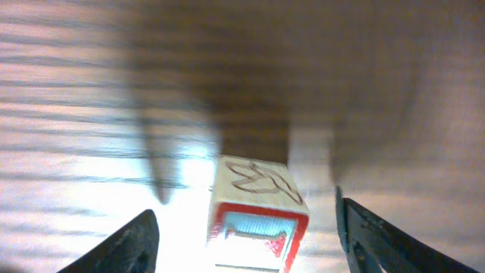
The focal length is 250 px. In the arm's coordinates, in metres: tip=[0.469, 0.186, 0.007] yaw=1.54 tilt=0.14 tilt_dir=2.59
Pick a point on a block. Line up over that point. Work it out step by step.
Block: pixel (258, 214)
Going straight down, the gripper lands at: (239, 225)
Error right in the picture ≈ 0.004 m
Error up in the picture ≈ 0.018 m
Picture right, in the arm's axes = (cos(yaw), sin(yaw)) = (cos(1.54), sin(1.54)) = (0.031, 1.000)
Picture up, in the arm's axes = (-sin(yaw), cos(yaw)) = (-1.000, 0.031)
Move = error right * picture right + error up * picture up = 0.004 * (0.031, 1.000) + 0.018 * (-1.000, 0.031) = (-0.018, 0.005) m
Goal = tip + move = (0.469, 0.186) + (-0.018, 0.005) = (0.451, 0.191) m
Length of the move = sqrt((-0.018)^2 + 0.005^2) = 0.019 m
Lined up already (within 0.02 m)? 0.019 < 0.02, so yes
